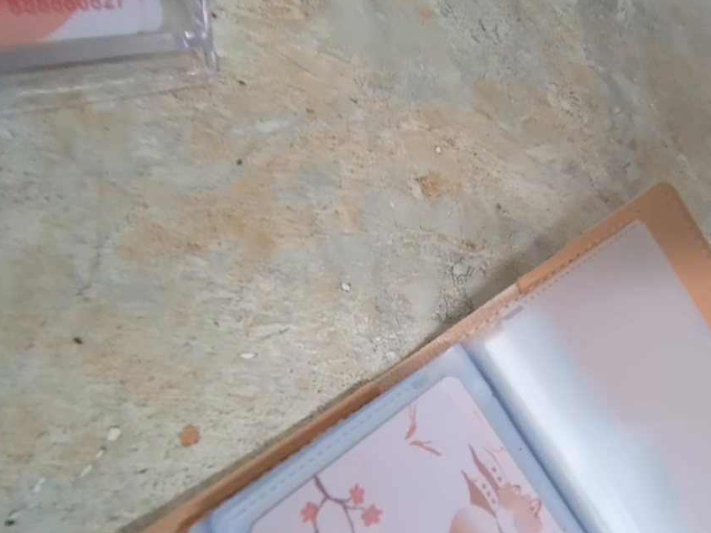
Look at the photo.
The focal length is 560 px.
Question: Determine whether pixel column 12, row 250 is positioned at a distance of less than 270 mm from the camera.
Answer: Yes.

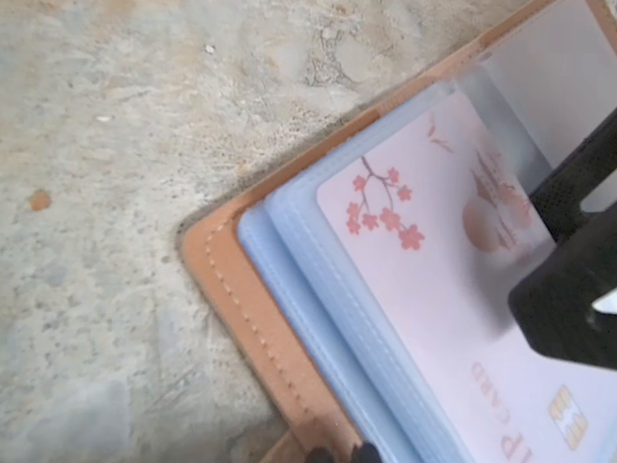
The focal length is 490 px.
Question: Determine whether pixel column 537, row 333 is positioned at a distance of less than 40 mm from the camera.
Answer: No.

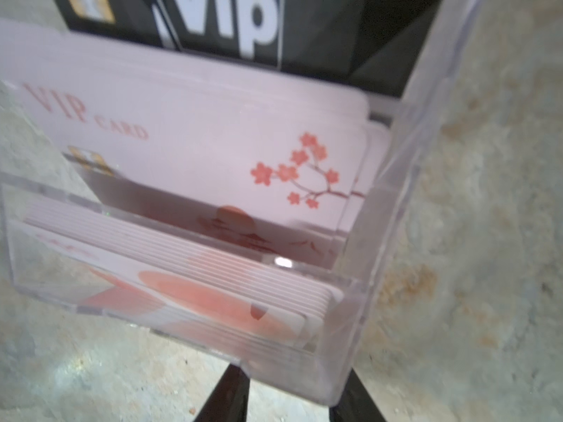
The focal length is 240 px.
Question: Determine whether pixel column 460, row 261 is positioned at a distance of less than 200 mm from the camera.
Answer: Yes.

